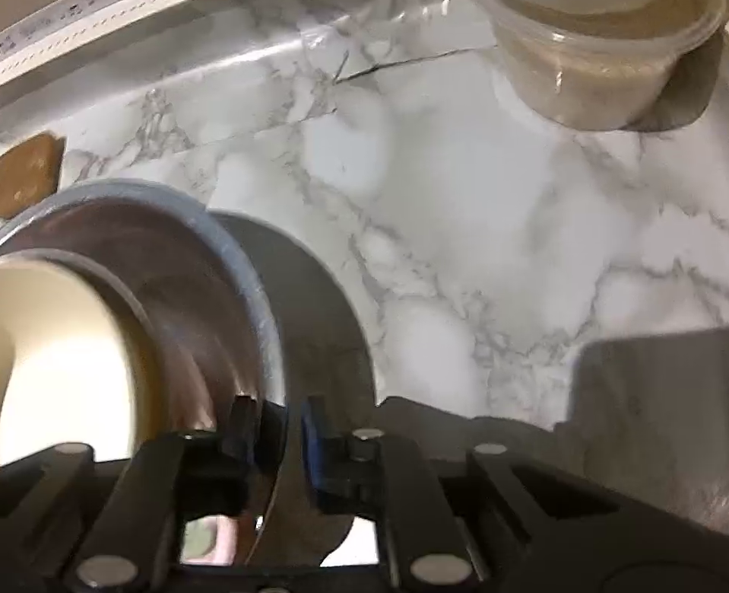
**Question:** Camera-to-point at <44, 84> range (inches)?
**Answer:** 11.2 inches

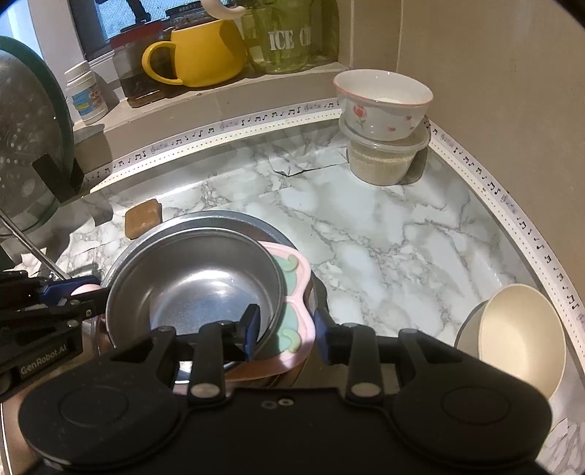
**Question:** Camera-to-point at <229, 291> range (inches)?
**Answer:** 7.4 inches

